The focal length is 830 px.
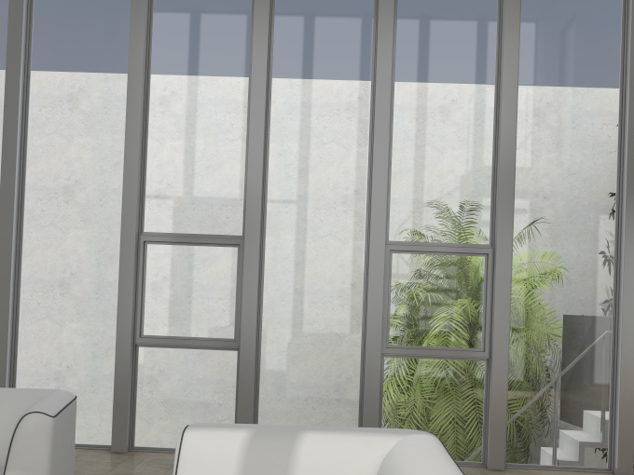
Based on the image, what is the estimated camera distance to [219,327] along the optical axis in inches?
241

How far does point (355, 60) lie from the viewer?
6.23m

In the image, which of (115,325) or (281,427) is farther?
(115,325)

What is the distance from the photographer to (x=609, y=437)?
5.97 meters

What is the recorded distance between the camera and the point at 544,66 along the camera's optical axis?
619 cm

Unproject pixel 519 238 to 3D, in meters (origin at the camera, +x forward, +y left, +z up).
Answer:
(6.10, -1.49, -0.01)

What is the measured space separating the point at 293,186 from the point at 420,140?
1007 millimetres

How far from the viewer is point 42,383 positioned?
20.1ft

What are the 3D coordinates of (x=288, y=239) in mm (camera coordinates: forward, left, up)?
(6148, 211, -19)

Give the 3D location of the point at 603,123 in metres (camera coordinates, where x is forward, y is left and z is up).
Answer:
(6.15, -2.11, 0.84)

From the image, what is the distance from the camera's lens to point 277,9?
6283 mm

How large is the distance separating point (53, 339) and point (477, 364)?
3159 millimetres

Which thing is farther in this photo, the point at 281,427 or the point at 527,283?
the point at 527,283

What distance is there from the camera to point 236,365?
6088 millimetres

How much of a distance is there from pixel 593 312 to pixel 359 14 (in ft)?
9.19

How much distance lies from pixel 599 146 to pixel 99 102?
3.73 meters

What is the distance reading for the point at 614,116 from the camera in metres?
6.15

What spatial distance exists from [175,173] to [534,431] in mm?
3265

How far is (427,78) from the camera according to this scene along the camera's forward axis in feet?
20.4

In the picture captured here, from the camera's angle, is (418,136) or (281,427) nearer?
(281,427)

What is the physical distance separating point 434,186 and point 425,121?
0.49 m
